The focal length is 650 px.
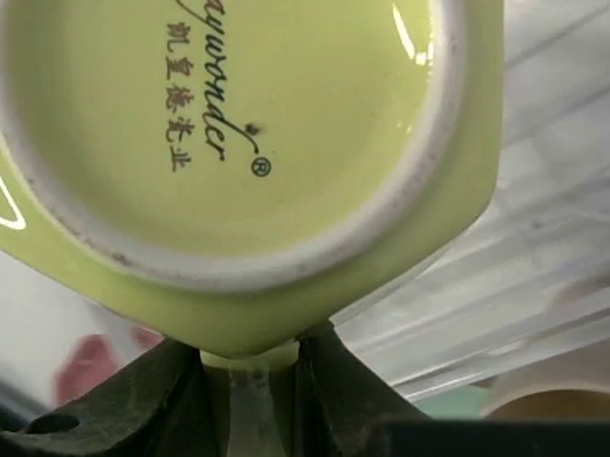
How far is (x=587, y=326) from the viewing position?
0.31 m

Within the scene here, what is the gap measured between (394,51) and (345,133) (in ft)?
0.04

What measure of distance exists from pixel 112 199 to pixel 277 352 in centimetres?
3.7

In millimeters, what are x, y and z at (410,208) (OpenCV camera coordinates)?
(14, -3, 87)

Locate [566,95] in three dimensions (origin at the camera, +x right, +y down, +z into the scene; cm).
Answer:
(11.5, -5.8, 28.6)

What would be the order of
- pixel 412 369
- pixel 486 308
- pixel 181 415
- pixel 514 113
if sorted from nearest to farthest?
pixel 181 415 < pixel 514 113 < pixel 486 308 < pixel 412 369

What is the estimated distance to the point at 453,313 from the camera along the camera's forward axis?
0.33m

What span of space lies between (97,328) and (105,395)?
1.299 ft

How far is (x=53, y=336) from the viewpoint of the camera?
48.1cm

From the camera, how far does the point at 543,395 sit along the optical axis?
8.16 inches

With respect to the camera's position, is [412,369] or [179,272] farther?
[412,369]

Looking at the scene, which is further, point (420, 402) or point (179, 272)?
point (420, 402)

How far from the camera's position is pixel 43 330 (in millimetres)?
483

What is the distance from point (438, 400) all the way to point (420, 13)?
28.3cm

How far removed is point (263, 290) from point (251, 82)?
0.03 metres

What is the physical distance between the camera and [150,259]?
0.270 ft

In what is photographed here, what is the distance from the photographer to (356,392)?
0.09 meters

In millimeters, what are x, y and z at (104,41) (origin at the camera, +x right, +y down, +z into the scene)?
(-27, -25, 85)

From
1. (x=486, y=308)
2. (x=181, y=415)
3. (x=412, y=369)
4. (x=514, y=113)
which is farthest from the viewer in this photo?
(x=412, y=369)

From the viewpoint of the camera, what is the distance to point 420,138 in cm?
8.4

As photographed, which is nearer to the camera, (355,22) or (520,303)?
(355,22)

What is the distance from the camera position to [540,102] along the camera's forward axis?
0.956 ft
